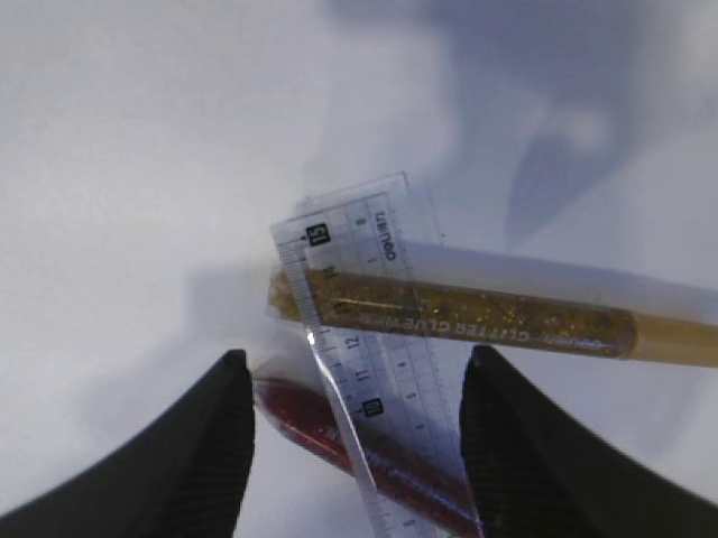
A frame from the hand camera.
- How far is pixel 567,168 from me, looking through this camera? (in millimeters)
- approximately 153 mm
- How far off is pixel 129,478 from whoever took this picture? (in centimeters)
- approximately 7.2 cm
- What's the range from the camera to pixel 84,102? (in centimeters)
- approximately 13.5 cm
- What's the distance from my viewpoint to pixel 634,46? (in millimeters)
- approximately 146 mm
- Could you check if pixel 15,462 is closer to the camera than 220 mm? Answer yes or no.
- yes
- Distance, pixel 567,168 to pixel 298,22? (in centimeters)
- approximately 8.1 cm
